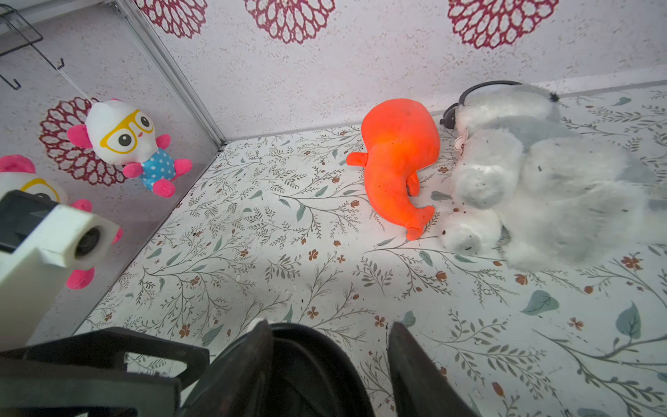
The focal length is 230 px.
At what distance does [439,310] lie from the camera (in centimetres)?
25.9

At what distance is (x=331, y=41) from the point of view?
48.3 cm

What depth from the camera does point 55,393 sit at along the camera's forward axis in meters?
0.085

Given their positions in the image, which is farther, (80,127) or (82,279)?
(80,127)

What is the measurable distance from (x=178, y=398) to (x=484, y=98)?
0.394 m

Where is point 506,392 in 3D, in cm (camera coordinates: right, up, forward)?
(15.5, -15.5, 20.6)

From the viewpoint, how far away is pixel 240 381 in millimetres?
66

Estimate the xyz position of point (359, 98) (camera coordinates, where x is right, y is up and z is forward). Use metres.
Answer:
(0.068, 0.235, 0.553)

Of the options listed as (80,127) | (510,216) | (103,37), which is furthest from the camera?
(103,37)

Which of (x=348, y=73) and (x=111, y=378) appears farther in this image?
(x=348, y=73)

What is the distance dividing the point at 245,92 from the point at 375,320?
604 mm

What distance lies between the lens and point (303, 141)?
1.870 feet

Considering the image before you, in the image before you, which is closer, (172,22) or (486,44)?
(486,44)

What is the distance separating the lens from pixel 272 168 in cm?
53.8

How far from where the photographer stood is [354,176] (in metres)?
0.437

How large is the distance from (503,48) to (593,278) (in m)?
0.383

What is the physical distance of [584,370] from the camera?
20.0 cm

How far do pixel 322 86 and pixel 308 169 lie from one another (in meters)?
0.205

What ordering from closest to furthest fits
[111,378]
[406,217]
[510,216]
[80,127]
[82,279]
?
1. [111,378]
2. [510,216]
3. [406,217]
4. [82,279]
5. [80,127]

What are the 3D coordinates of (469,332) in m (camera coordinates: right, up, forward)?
(0.143, -0.123, 0.239)

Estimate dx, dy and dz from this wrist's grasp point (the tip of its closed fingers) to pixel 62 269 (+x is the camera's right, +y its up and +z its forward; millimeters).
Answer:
(-154, 16, 37)

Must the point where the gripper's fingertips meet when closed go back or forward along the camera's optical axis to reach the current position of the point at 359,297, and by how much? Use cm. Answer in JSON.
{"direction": "forward", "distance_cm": 19.6}

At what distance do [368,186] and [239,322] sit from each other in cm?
25.0

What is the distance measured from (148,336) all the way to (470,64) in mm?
596

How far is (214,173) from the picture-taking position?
606 millimetres

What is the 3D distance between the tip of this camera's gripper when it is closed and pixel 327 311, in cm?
20.8

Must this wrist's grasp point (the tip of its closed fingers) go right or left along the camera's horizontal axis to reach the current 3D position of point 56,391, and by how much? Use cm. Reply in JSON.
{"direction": "left", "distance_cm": 10.1}
